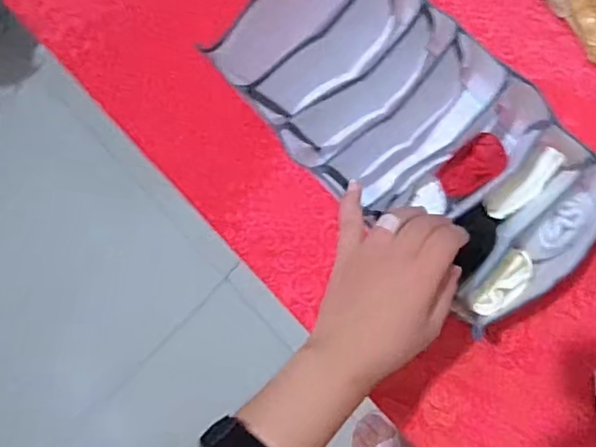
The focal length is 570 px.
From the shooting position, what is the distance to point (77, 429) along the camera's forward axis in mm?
1633

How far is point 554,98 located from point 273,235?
1.074 ft

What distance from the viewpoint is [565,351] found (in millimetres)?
518

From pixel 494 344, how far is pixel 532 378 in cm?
4.9

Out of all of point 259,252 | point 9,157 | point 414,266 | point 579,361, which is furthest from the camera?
point 9,157

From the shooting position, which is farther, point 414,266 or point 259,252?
point 259,252

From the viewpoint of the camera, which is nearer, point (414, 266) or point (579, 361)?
point (414, 266)

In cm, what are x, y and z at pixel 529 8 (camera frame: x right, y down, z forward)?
(23.8, -22.1, 53.7)

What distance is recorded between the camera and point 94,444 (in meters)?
1.62

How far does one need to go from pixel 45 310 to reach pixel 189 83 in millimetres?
1263

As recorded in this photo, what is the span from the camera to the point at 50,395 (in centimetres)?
166.4

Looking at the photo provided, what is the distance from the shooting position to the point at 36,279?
1.69m

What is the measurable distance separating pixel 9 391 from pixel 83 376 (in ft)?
0.54

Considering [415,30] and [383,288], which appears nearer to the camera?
[383,288]

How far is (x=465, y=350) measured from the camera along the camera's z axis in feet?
1.81

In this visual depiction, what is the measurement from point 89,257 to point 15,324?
0.771ft

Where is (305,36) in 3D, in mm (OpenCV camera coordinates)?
(11, -176, 540)

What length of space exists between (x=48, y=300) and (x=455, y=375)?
1.41m

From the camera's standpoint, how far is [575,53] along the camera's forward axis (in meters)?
0.52

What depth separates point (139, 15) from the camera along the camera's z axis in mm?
654

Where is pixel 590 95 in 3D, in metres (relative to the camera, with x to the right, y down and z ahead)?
(0.296, -0.130, 0.521)

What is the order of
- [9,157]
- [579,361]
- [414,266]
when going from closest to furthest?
[414,266], [579,361], [9,157]

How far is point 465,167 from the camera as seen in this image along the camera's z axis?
0.51 m
